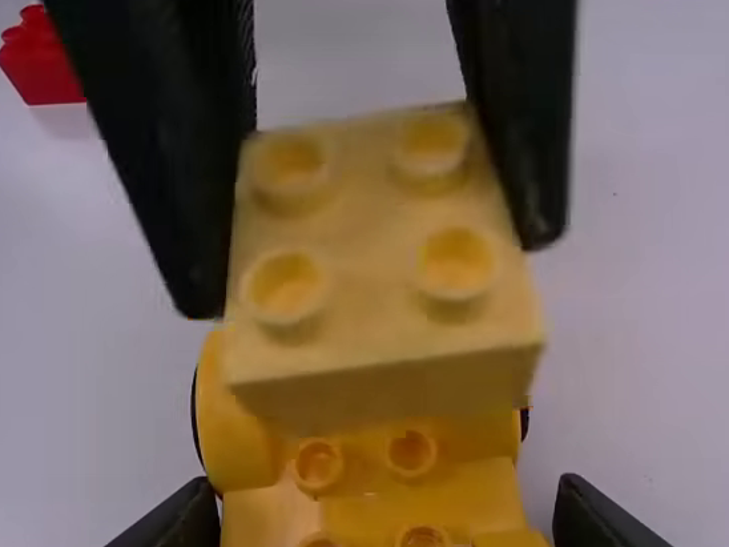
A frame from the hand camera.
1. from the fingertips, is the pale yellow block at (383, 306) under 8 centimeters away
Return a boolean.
true
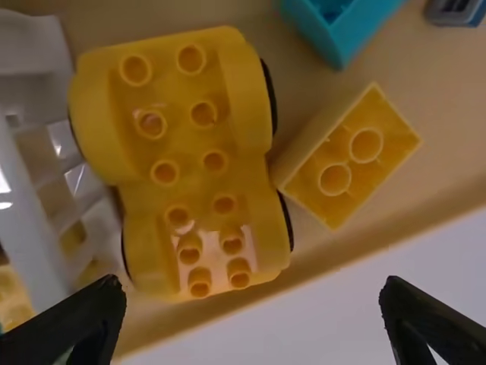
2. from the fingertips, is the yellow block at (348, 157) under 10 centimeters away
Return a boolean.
true
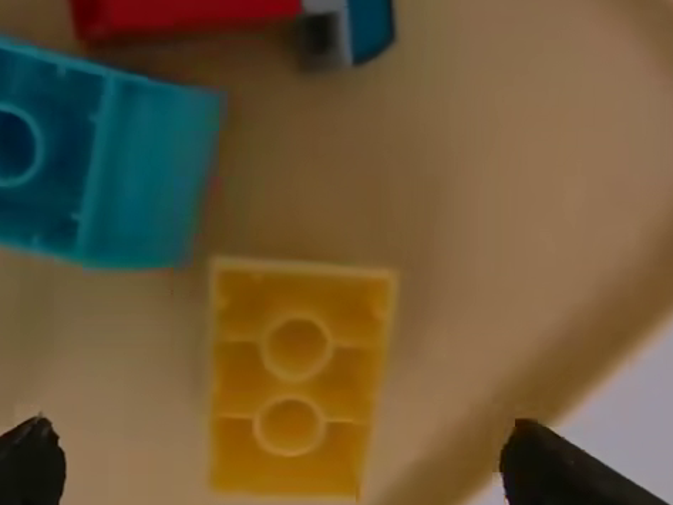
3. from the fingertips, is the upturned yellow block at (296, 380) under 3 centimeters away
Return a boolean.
true
